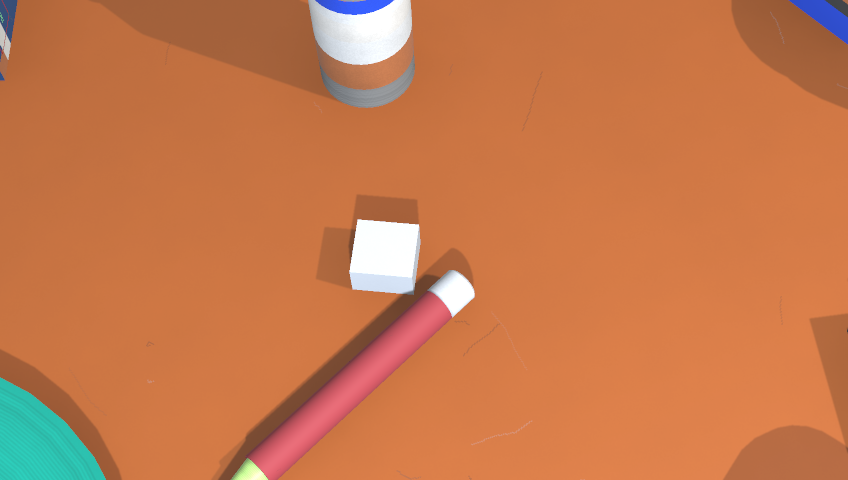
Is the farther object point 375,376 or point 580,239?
point 580,239

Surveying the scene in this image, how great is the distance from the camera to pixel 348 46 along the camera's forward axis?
60.4cm

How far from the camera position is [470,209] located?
619 mm

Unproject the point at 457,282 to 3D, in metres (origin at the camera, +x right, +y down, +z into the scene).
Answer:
(0.014, 0.018, 0.585)

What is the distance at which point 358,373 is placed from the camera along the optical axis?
0.567 metres

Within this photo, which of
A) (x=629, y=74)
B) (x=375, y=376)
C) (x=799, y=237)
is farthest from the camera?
(x=629, y=74)

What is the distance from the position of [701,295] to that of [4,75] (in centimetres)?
34.1

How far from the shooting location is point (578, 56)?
0.656m

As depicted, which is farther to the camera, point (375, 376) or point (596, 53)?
point (596, 53)

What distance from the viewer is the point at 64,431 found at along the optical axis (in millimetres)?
560

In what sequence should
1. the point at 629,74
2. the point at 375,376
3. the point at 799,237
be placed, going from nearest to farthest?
the point at 375,376
the point at 799,237
the point at 629,74

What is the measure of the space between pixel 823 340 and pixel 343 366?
20.2 cm

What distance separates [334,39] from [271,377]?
0.149 metres

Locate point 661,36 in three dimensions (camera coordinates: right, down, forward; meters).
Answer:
(0.113, -0.097, 0.659)

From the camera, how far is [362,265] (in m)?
0.589

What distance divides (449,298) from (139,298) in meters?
0.136

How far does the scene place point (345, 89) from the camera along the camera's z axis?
0.636 metres

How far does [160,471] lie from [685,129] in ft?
0.913

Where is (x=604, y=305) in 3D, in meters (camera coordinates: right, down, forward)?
(0.077, 0.028, 0.595)

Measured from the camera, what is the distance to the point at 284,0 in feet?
2.222

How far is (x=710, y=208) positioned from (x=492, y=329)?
11.3cm

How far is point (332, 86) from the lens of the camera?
64.2 cm

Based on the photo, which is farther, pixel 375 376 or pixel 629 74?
pixel 629 74
